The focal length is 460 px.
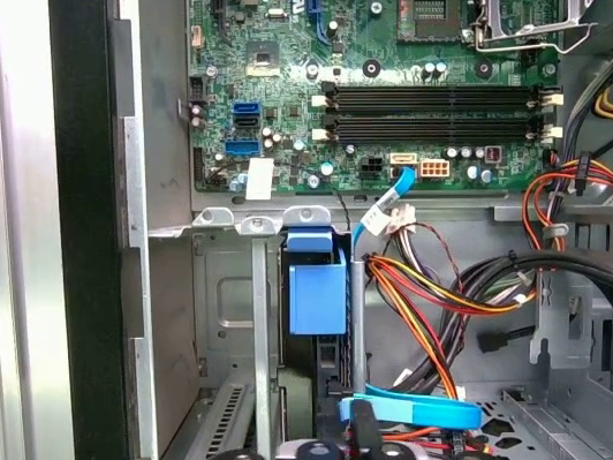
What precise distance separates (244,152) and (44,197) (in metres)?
0.152

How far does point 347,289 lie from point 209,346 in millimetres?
184

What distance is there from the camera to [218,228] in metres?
0.184

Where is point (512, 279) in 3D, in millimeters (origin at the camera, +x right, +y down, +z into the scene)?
(137, 33, 299)

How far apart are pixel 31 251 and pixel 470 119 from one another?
32.2 centimetres

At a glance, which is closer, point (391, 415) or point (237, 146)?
point (391, 415)

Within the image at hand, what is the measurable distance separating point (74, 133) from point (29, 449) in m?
0.302

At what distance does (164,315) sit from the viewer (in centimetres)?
25.6

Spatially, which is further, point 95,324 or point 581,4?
point 581,4

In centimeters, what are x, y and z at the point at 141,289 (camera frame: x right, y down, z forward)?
(-5.9, 2.1, 16.3)

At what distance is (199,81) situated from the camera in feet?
0.990

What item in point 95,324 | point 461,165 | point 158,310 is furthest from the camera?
point 461,165

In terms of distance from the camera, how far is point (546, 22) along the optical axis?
301mm

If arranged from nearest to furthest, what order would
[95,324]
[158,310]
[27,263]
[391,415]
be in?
[95,324] < [391,415] < [158,310] < [27,263]

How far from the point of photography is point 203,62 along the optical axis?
1.003 ft

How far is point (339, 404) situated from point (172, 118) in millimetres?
191

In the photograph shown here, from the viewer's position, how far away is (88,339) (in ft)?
0.510

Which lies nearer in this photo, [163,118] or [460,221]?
[163,118]

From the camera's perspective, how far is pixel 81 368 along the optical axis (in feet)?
0.511

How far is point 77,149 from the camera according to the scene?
15.2 centimetres

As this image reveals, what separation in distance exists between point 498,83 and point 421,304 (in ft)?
0.521

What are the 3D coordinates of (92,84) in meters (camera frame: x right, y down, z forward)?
(-0.070, -0.047, 0.151)

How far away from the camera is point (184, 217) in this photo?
0.979 ft
